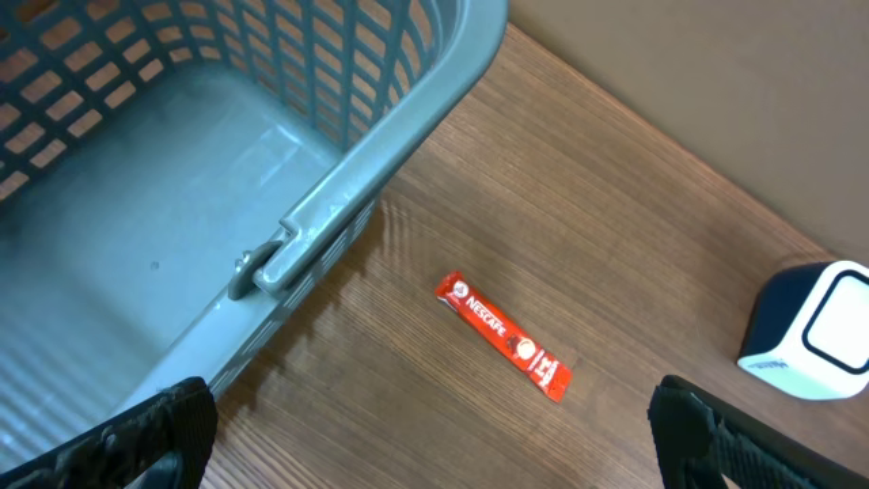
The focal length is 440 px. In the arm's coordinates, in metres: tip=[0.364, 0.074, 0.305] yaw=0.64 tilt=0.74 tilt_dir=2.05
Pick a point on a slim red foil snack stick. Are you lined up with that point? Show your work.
Slim red foil snack stick: at (550, 375)
Spot straight below the gripper: (378, 376)
Error right in the picture ≈ 0.163 m
Error up in the picture ≈ 0.002 m
Picture right, in the arm's axes = (cos(yaw), sin(yaw)) = (cos(0.64), sin(0.64)) = (0.802, 0.597)
Picture up, in the arm's axes = (-sin(yaw), cos(yaw)) = (-0.597, 0.802)
Move = error right × picture right + error up × picture up = 0.163 × (0.802, 0.597) + 0.002 × (-0.597, 0.802) = (0.130, 0.099) m
Goal = tip + move = (0.364, 0.074) + (0.130, 0.099) = (0.494, 0.173) m
Distance to move = √(0.130² + 0.099²) = 0.163 m
Lined up (within 0.02 m)? 0.163 ≥ 0.02, so no
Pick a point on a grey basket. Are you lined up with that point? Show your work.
Grey basket: at (215, 121)
Spot straight below the gripper: (378, 376)
Error right in the picture ≈ -0.167 m
Error up in the picture ≈ 0.230 m
Picture right, in the arm's axes = (cos(yaw), sin(yaw)) = (cos(0.64), sin(0.64)) = (0.802, 0.597)
Picture up, in the arm's axes = (-sin(yaw), cos(yaw)) = (-0.597, 0.802)
Move = error right × picture right + error up × picture up = -0.167 × (0.802, 0.597) + 0.230 × (-0.597, 0.802) = (-0.271, 0.085) m
Goal = tip + move = (0.364, 0.074) + (-0.271, 0.085) = (0.093, 0.159) m
Distance to move = √((-0.271)² + 0.085²) = 0.284 m
Lined up (within 0.02 m)? 0.284 ≥ 0.02, so no
